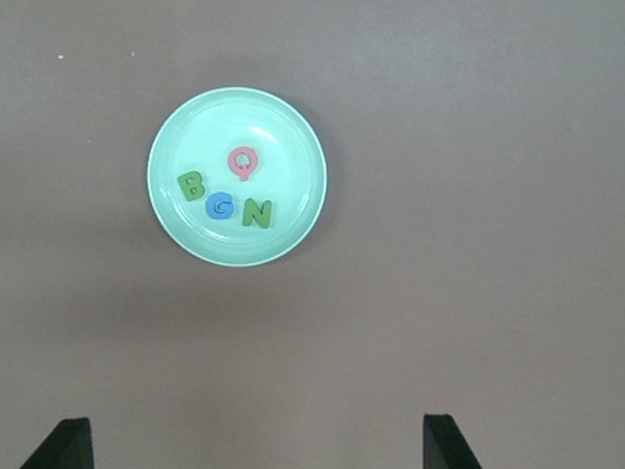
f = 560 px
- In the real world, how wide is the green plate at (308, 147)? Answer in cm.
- around 19.9 cm
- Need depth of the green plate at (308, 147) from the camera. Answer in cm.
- around 62.3 cm
